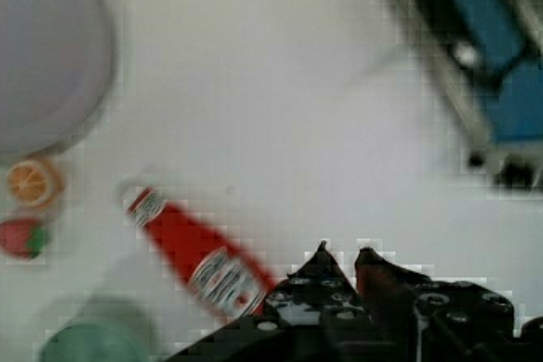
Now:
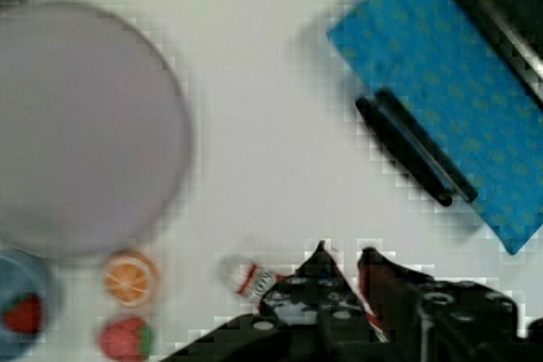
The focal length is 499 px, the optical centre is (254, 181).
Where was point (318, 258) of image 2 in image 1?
on the gripper
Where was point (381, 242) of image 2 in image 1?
hidden
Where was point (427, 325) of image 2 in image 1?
on the gripper
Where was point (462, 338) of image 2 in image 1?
on the gripper
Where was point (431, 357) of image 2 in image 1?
on the gripper
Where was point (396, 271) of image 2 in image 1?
on the gripper
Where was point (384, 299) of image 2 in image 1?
on the gripper
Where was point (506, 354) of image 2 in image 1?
on the gripper
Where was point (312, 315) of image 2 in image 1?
on the gripper
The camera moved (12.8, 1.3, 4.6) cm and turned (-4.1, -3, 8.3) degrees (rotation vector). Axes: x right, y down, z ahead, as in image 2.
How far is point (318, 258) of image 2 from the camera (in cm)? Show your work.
Match in image 1: it moves with the camera, so can't triangulate
Depth by eye ≈ 15.5 cm
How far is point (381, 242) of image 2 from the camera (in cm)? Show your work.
Match in image 1: hidden, so can't triangulate
Depth by eye ≈ 52.1 cm
